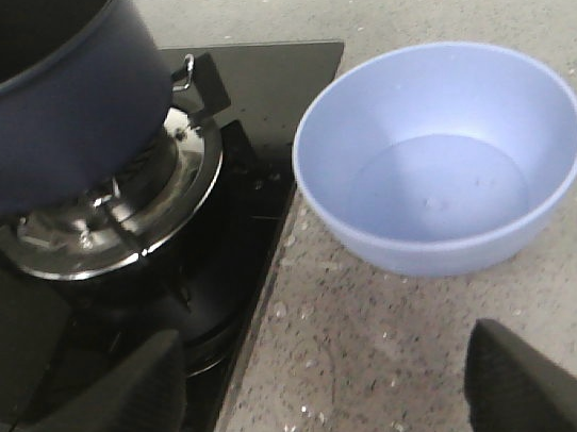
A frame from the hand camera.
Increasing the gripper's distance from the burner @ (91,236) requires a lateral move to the right.
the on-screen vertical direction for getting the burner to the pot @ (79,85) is up
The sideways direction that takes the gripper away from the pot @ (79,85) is right.
